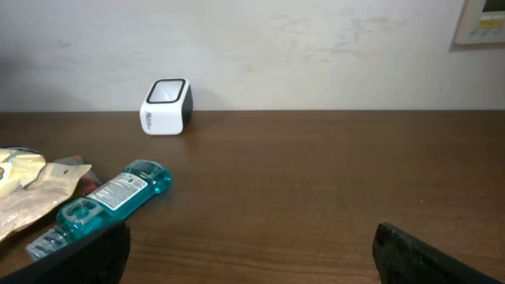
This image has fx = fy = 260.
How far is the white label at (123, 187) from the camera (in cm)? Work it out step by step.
Actual size ≈ 5.6 cm
Opposite edges: (101, 203), (138, 177)
Size in pixels = √((138 - 101)² + (203 - 177)²) = 45 px
Depth = focal length · actual size / size in pixels = 260 · 5.6 / 45 = 32.4 cm
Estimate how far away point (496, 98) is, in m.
0.55
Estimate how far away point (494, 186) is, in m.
0.35
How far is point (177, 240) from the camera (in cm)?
30.5
